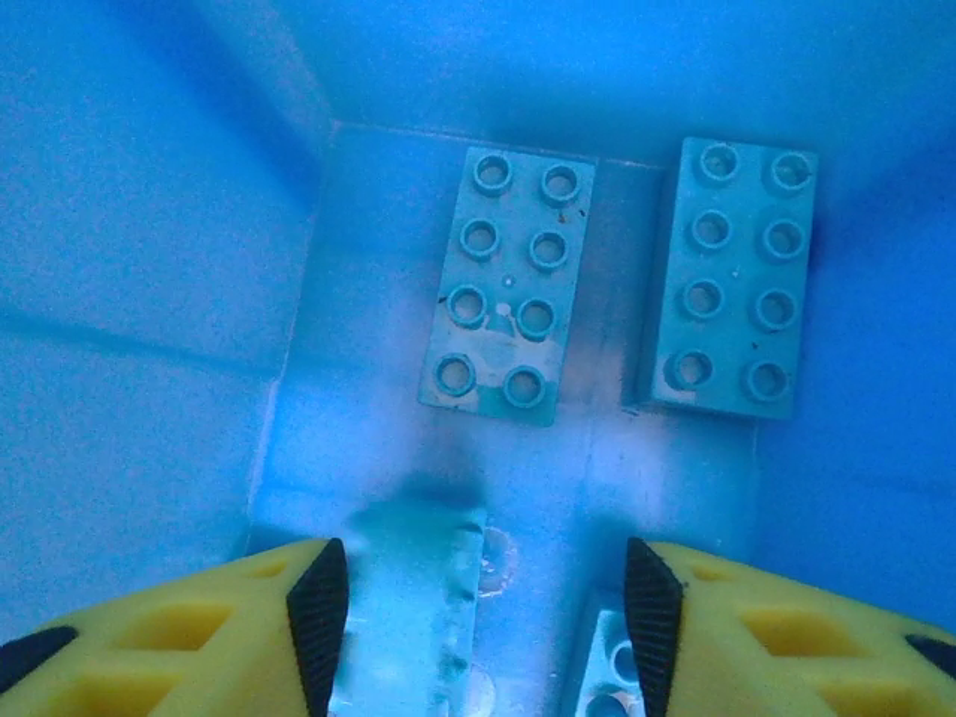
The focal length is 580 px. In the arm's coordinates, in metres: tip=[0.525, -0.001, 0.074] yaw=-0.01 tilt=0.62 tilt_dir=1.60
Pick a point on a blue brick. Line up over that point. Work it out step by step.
Blue brick: pixel (602, 686)
Spot straight below the gripper: (491, 529)
Gap right in the picture ≈ 0.026 m
Gap up in the picture ≈ -0.035 m
Picture right, in the arm's axes = (cos(yaw), sin(yaw)) = (cos(-0.01), sin(-0.01)) = (1.000, -0.010)
Picture up, in the arm's axes = (-sin(yaw), cos(yaw)) = (0.010, 1.000)
Move = gap right × picture right + gap up × picture up = 0.026 × (1.000, -0.010) + (-0.035) × (0.010, 1.000) = (0.026, -0.035) m
Target = tip + move = (0.525, -0.001) + (0.026, -0.035) = (0.551, -0.036) m
Distance to move = √(0.026² + (-0.035)²) = 0.044 m
Lined up to begin with (within 0.02 m)? 0.044 ≥ 0.02, so no
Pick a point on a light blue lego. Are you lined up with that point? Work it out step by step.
Light blue lego: pixel (519, 224)
Spot straight below the gripper: (491, 529)
Gap right in the picture ≈ 0.007 m
Gap up in the picture ≈ 0.072 m
Picture right, in the arm's axes = (cos(yaw), sin(yaw)) = (cos(-0.01), sin(-0.01)) = (1.000, -0.010)
Picture up, in the arm's axes = (-sin(yaw), cos(yaw)) = (0.010, 1.000)
Move = gap right × picture right + gap up × picture up = 0.007 × (1.000, -0.010) + 0.072 × (0.010, 1.000) = (0.008, 0.072) m
Target = tip + move = (0.525, -0.001) + (0.008, 0.072) = (0.533, 0.071) m
Distance to move = √(0.008² + 0.072²) = 0.072 m
Lined up (within 0.02 m)? 0.072 ≥ 0.02, so no
